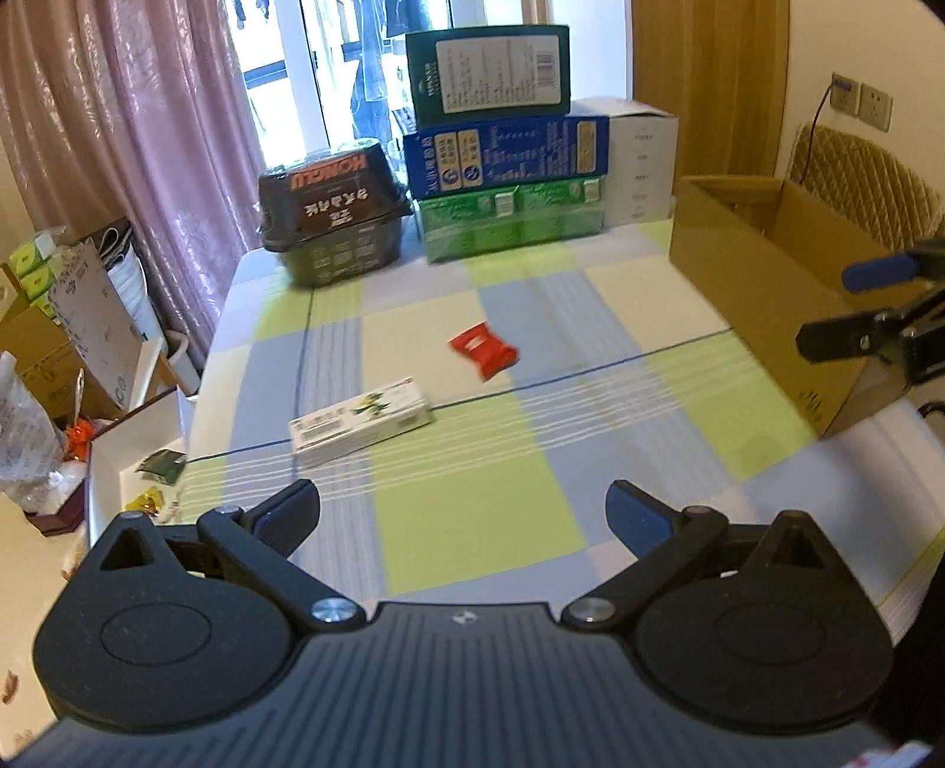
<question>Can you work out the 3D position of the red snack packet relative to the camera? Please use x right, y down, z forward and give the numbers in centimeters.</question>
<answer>(1.7, -3.2, 44.4)</answer>
